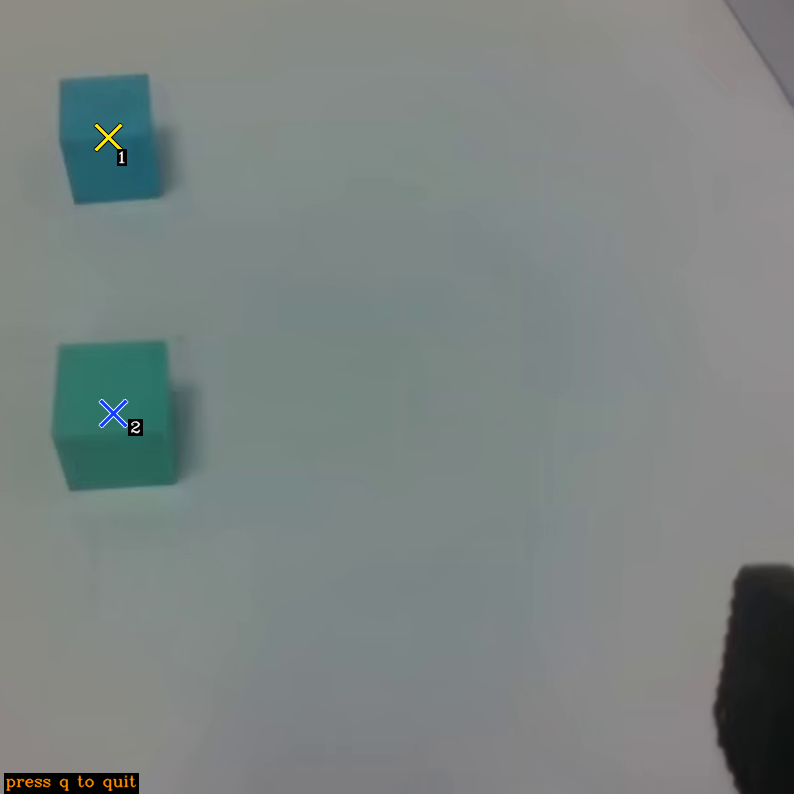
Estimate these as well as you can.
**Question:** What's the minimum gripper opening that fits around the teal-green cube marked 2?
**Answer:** Approximately 4.2 centimetres.

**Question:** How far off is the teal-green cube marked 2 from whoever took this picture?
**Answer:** Approximately 38.3 centimetres.

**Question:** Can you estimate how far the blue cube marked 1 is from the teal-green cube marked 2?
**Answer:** Approximately 14.7 centimetres.

